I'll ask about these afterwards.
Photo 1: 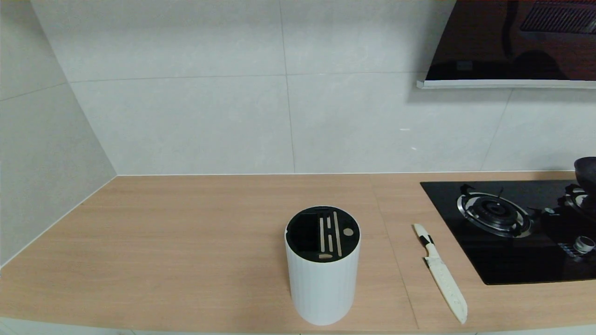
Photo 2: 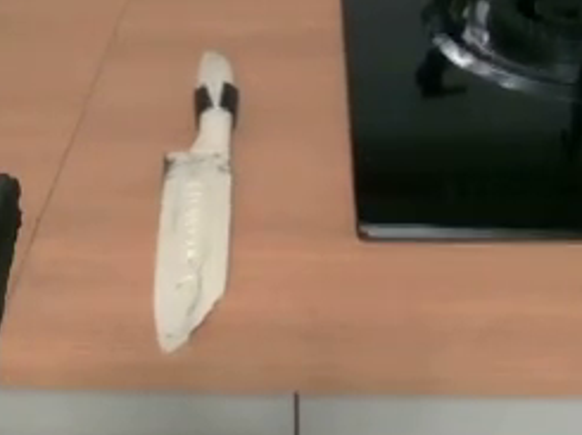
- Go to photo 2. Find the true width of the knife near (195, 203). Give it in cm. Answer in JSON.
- {"estimate_cm": 4.3}
